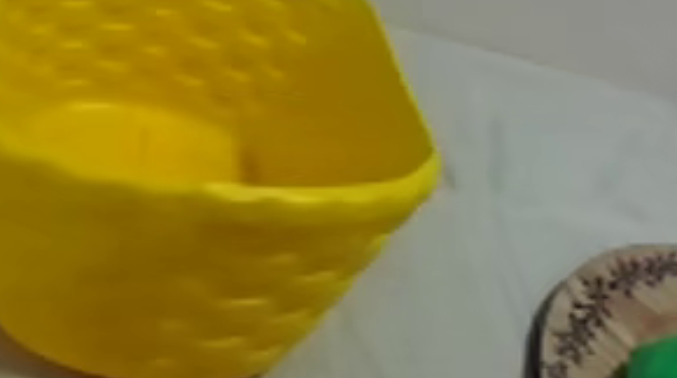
The 3D distance between the spot at pixel <561, 36> and the yellow basket at <155, 262> comes to 54 cm.
The camera depth at the yellow basket at <155, 262> is 30 cm.
The depth of the spot at pixel <323, 236> is 31 cm.
The actual distance between the spot at pixel <323, 236> and the spot at pixel <428, 159> is close to 5 cm.
Between the spot at pixel <428, 159> and the spot at pixel <454, 12>, the object deeper in the scene is the spot at pixel <454, 12>.
Measured from the camera, the spot at pixel <309, 302> is 34 cm away.
